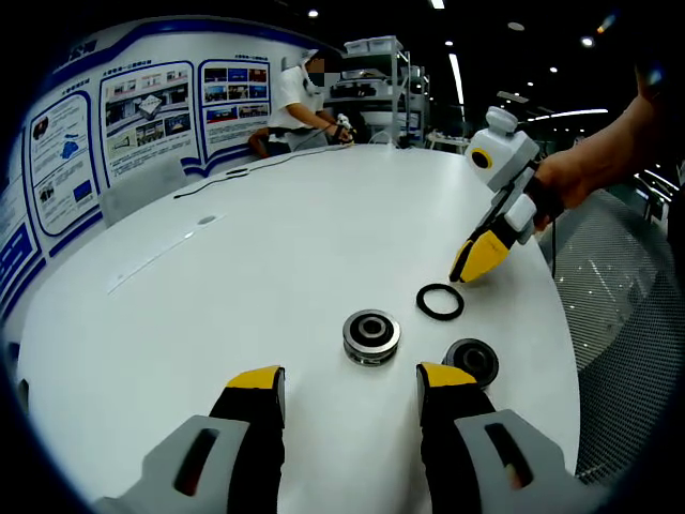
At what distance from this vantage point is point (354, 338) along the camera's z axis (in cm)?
15.0

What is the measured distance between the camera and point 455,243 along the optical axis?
293 millimetres

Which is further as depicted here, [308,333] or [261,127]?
[261,127]

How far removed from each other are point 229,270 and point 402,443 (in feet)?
0.827

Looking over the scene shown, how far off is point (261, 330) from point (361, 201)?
325mm

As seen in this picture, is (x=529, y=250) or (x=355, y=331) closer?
(x=355, y=331)

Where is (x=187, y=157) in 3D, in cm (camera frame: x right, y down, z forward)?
(-147.8, -97.8, 155.2)

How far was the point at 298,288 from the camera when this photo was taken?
22.4cm

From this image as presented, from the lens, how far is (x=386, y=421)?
0.115 meters

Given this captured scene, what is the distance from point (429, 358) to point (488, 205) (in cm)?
44.6

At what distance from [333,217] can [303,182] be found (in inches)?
10.74

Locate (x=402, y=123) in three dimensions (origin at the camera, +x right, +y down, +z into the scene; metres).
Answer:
(0.736, -1.842, 2.521)

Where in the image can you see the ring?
(439, 303)

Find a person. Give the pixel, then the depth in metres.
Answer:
(305, 102), 1.263 metres

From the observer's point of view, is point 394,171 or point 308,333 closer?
point 308,333

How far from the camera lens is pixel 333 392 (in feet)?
0.440

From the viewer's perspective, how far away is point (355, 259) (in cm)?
26.4

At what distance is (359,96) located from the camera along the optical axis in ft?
6.321

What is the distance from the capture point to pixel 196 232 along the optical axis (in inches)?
13.80
